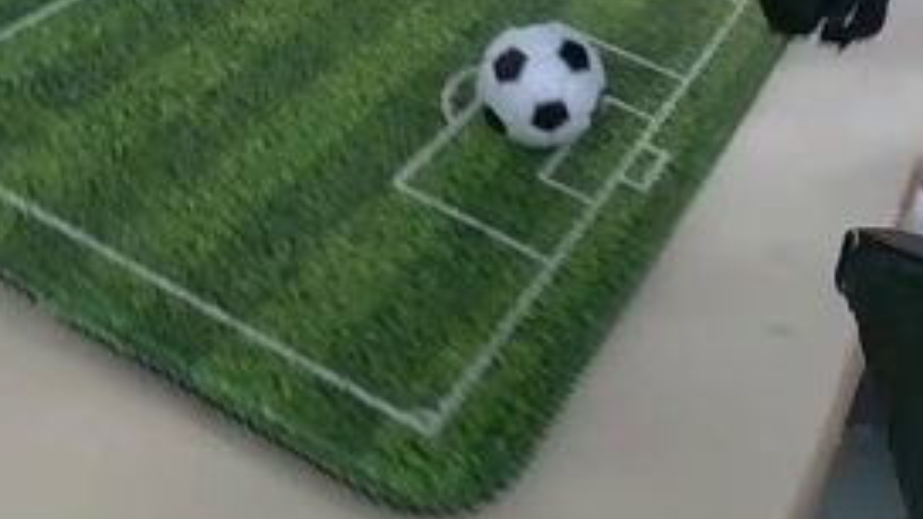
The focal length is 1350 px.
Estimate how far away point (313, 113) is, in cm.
23.4
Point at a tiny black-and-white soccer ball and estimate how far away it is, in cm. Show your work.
Pixel: (541, 83)
Edges: (476, 84), (605, 84)
Apparent span = 605 − 476 = 129 px
Physical span ≈ 2.3 cm
Depth = focal length × physical span / apparent span = 1350 × 2.3 / 129 = 24.1 cm
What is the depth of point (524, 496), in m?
0.173
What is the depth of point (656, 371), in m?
0.198
